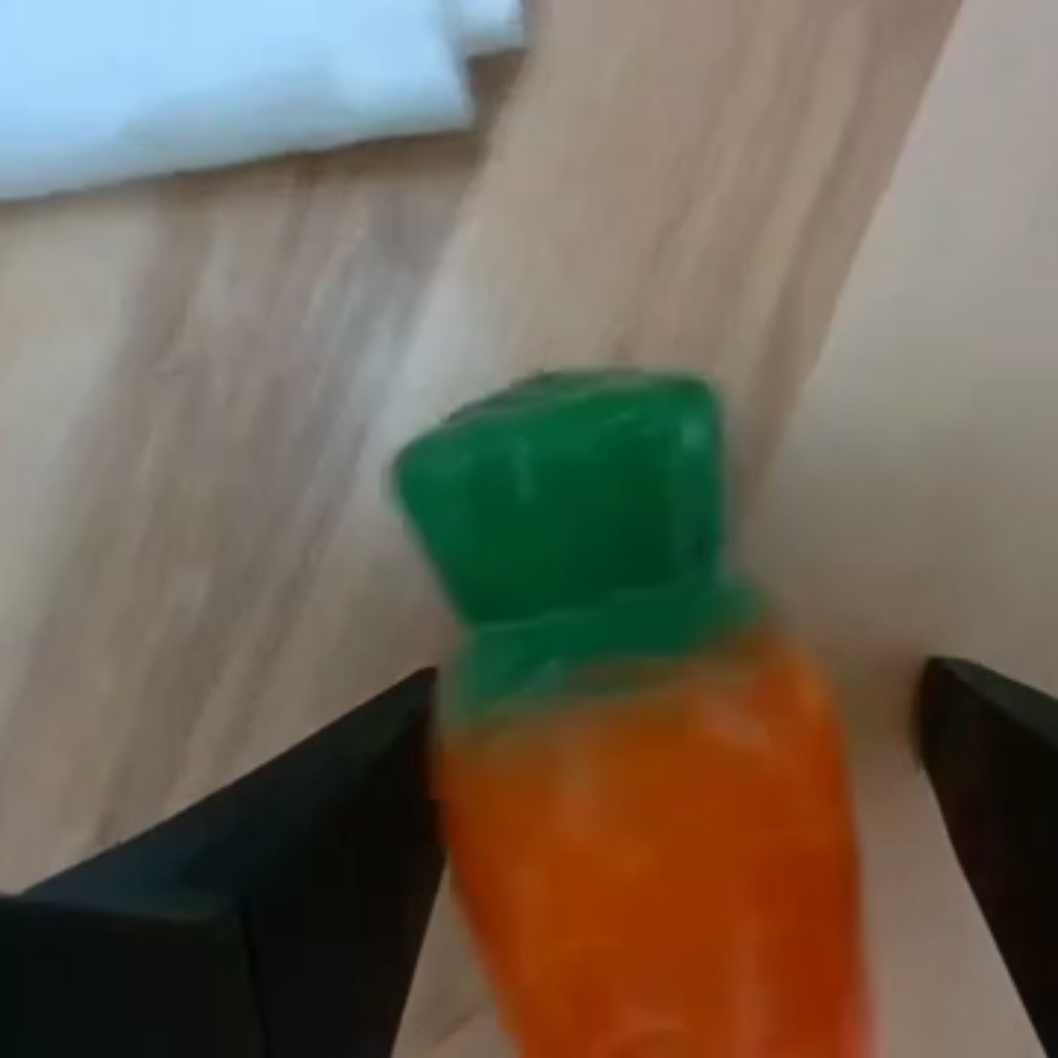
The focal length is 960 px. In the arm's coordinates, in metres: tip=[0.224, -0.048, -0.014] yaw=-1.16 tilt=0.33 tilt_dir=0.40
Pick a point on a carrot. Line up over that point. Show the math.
Carrot: pixel (639, 780)
Spot straight below the gripper: (687, 705)
Offset right in the picture ≈ -0.007 m
Offset up in the picture ≈ -0.001 m
Picture right, in the arm's axes = (cos(yaw), sin(yaw)) = (cos(-1.16), sin(-1.16)) = (0.399, -0.917)
Picture up, in the arm's axes = (-sin(yaw), cos(yaw)) = (0.917, 0.399)
Move = offset right × picture right + offset up × picture up = -0.007 × (0.399, -0.917) + (-0.001) × (0.917, 0.399) = (-0.004, 0.006) m
Goal = tip + move = (0.224, -0.048) + (-0.004, 0.006) = (0.220, -0.042) m
Length of the move = √((-0.004)² + 0.006²) = 0.007 m
Lined up to begin with (within 0.02 m)? 0.007 < 0.02, so yes
